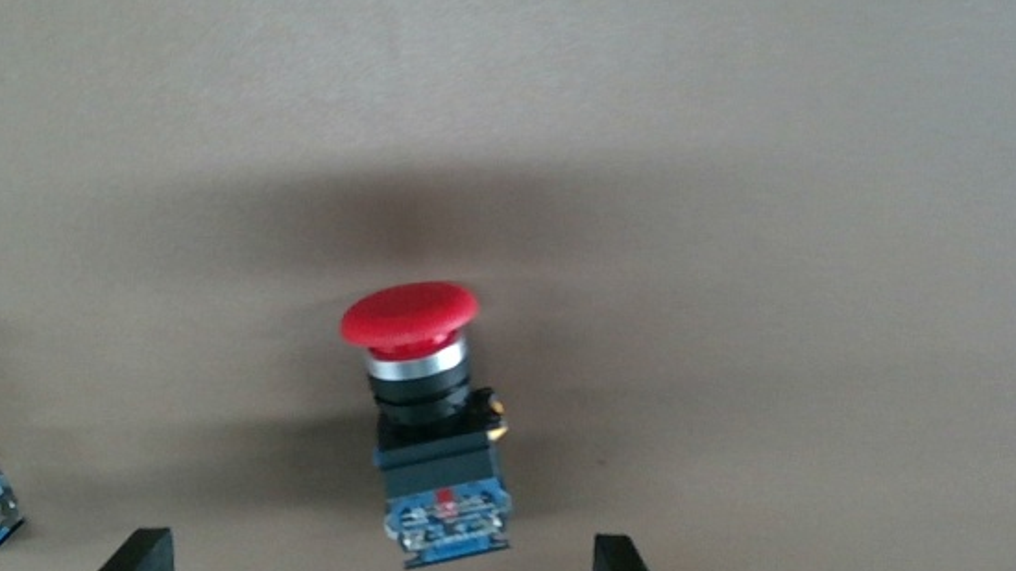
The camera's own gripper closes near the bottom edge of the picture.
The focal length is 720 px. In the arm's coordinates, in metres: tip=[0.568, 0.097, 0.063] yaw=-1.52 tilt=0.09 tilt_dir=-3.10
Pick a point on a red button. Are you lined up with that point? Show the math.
Red button: pixel (414, 320)
Going straight down, the gripper lands at: (397, 472)
Gap right in the image ≈ 0.006 m
Gap up in the image ≈ 0.044 m
Image right, in the arm's axes = (cos(yaw), sin(yaw)) = (cos(-1.52), sin(-1.52)) = (0.051, -0.999)
Image up, in the arm's axes = (-sin(yaw), cos(yaw)) = (0.999, 0.051)
Move = gap right × image right + gap up × image up = 0.006 × (0.051, -0.999) + 0.044 × (0.999, 0.051) = (0.044, -0.004) m
New position = tip + move = (0.568, 0.097) + (0.044, -0.004) = (0.612, 0.093) m
Distance to move = √(0.044² + (-0.004)²) = 0.044 m
Lined up (within 0.02 m)? 0.044 ≥ 0.02, so no
